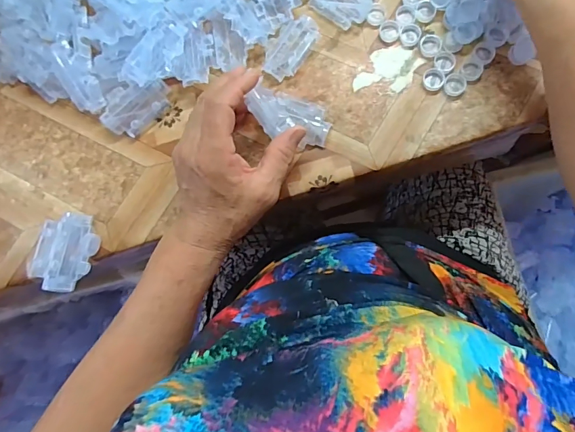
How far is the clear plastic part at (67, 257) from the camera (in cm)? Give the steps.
Edge pixels: (82, 213), (49, 292)
Real size ≈ 7.9 cm
Size in the image = sqrt((82 - 49)^2 + (292 - 213)^2) = 86 px
Focal length ≈ 390 px
Distance from the camera = focal length * real size / size in the image = 390 * 7.9 / 86 = 35.8 cm
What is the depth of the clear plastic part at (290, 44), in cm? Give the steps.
Edge pixels: (309, 16), (269, 75)
Real size ≈ 7.0 cm
Size in the image = sqrt((309 - 269)^2 + (75 - 16)^2) = 71 px
Distance from the camera = focal length * real size / size in the image = 390 * 7.0 / 71 = 38.5 cm
